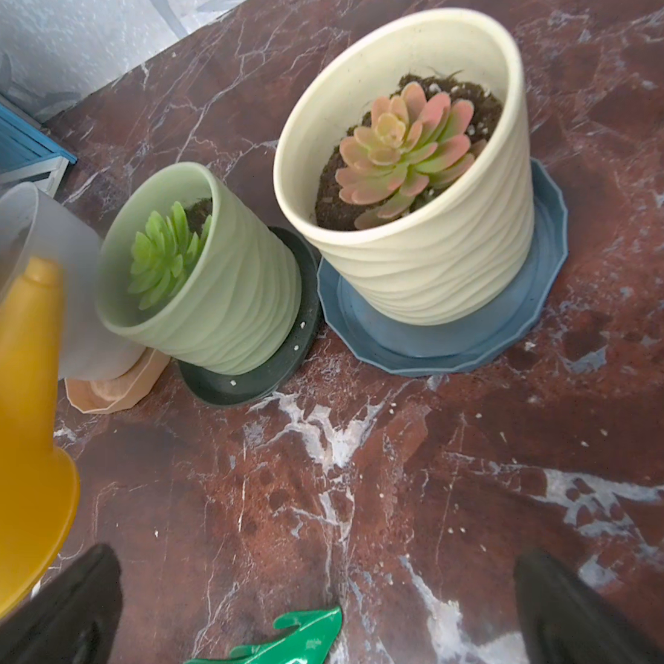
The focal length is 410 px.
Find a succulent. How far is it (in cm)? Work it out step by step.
Location: (165, 249)
Opposite edges: (140, 308), (184, 209)
Size in pixels = √((184 − 140)² + (308 − 209)²) = 108 px
True size ≈ 6.1 cm
Distance = focal length × true size ÷ size in pixels = 410 × 6.1 ÷ 108 = 23.2 cm
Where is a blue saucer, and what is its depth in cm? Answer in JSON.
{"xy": [459, 345], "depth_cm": 21.7}
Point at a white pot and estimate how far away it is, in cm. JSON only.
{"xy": [431, 264], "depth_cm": 16.3}
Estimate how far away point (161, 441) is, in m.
0.314
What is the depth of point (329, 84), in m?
0.195
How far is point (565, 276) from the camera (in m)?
0.205
